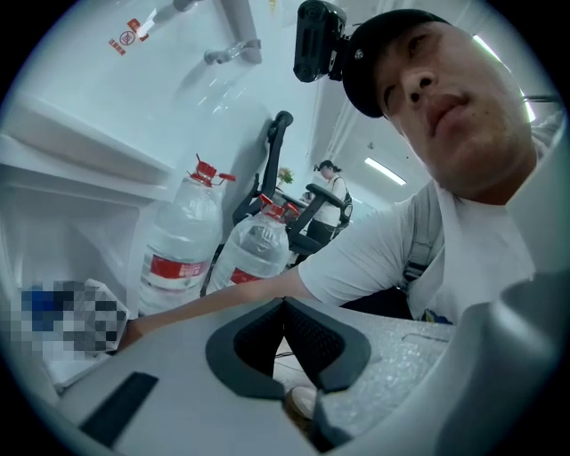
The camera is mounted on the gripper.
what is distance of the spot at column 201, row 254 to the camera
From the lens, the spot at column 201, row 254 is about 34.9 centimeters away.
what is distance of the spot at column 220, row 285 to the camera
From the lens, the spot at column 220, row 285 is about 44.2 centimeters away.
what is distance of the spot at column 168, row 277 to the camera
From the lens, the spot at column 168, row 277 is about 28.3 centimeters away.
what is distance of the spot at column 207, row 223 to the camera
From the lens, the spot at column 207, row 223 is about 34.5 centimeters away.
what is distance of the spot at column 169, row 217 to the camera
From the lens, the spot at column 169, row 217 is about 26.9 centimeters away.
